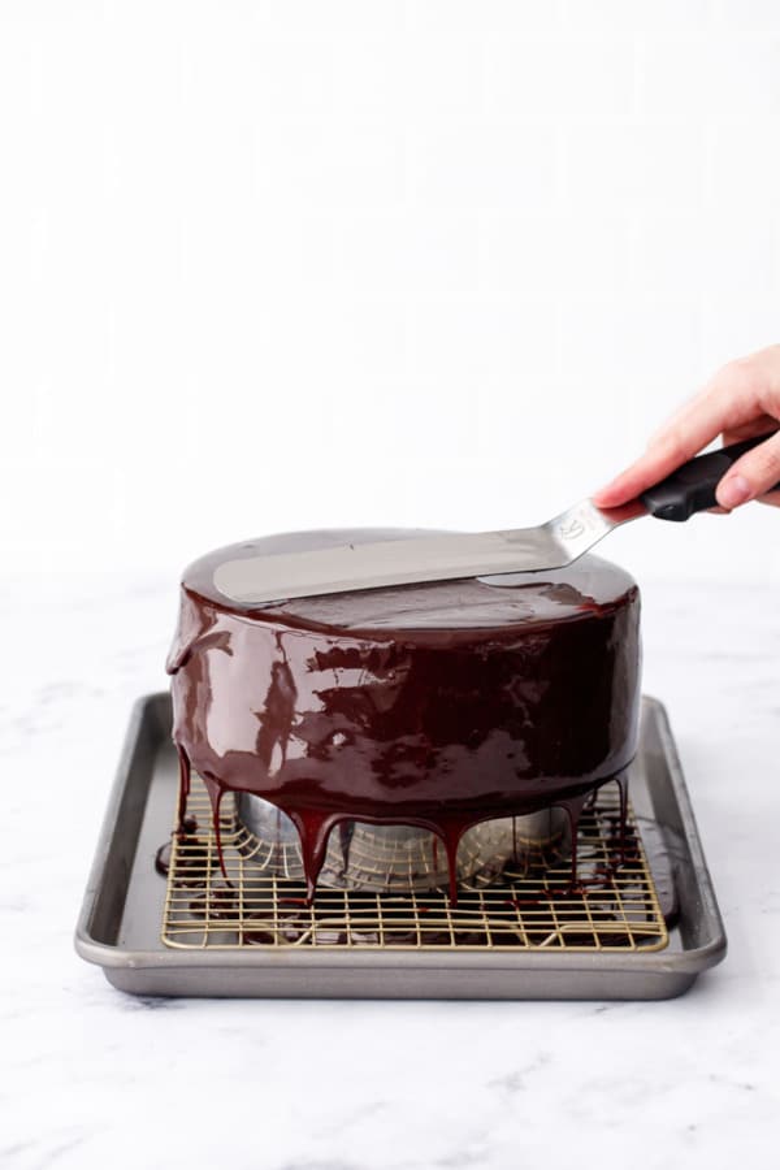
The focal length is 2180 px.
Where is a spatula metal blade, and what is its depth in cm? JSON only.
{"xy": [421, 558], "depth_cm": 89.8}
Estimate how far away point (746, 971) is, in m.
0.858
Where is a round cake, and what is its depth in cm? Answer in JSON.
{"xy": [406, 693], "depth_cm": 84.2}
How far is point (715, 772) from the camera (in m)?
1.053
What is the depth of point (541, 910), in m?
0.872
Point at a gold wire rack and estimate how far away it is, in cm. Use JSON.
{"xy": [419, 915], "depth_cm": 86.8}
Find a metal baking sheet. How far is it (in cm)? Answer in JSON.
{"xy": [377, 970], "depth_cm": 82.0}
